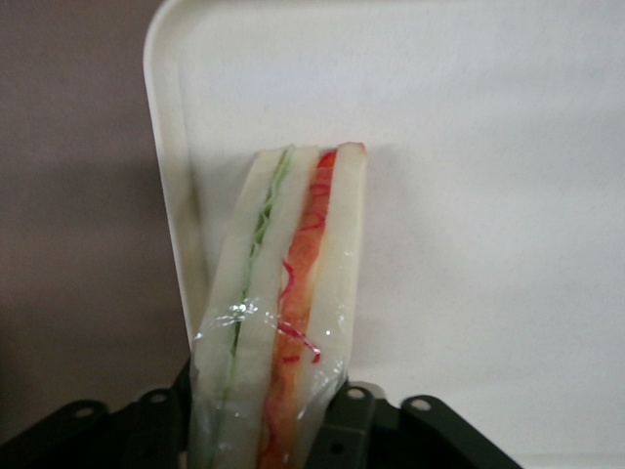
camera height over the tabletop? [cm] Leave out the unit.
18.3
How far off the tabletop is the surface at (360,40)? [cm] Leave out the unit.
0.0
